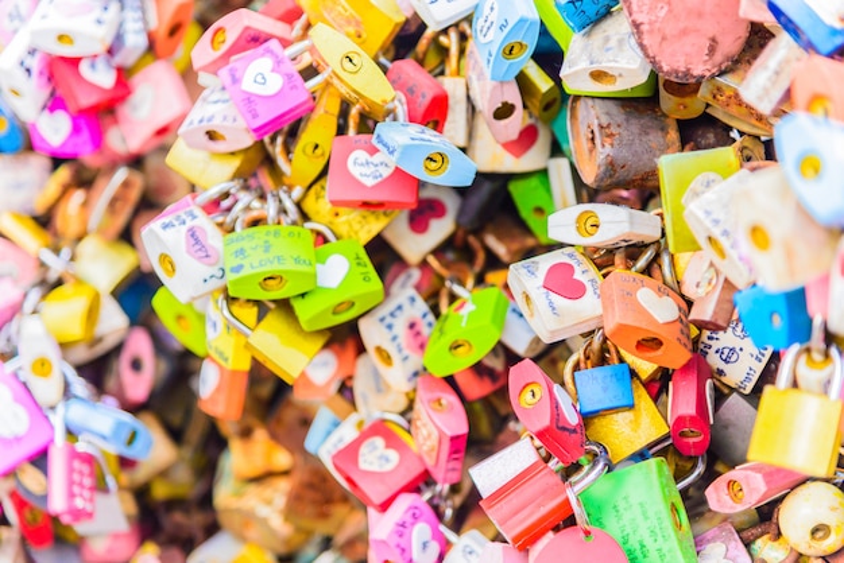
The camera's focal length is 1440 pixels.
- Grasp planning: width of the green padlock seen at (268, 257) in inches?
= 1.7
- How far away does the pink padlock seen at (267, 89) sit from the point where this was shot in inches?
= 25.5
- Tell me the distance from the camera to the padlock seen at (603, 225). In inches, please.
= 24.2
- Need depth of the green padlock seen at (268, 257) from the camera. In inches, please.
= 25.2
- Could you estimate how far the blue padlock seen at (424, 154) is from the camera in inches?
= 24.3
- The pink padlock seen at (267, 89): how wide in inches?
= 1.5
